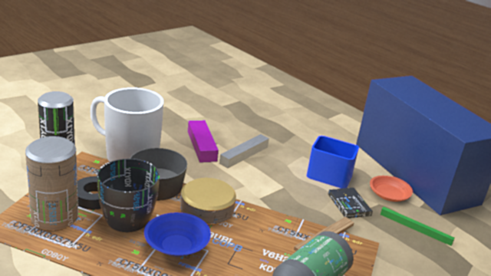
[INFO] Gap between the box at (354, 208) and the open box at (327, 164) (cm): 1.3 cm
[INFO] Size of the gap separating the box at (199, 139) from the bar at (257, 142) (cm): 0.5 cm
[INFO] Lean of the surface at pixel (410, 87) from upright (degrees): 90°
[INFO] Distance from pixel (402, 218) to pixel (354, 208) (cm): 7.7 cm
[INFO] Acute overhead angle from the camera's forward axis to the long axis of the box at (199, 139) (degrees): 19°
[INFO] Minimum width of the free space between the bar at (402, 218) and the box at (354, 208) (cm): 1.7 cm
